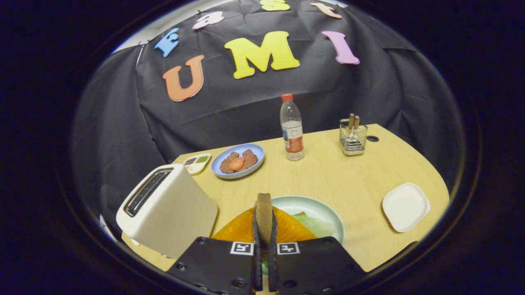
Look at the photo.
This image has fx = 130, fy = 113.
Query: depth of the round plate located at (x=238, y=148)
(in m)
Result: 0.568 m
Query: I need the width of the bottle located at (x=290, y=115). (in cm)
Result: 6.1 cm
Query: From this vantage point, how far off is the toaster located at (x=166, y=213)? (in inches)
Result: 5.2 in
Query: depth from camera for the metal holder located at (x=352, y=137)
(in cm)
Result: 38.3 cm
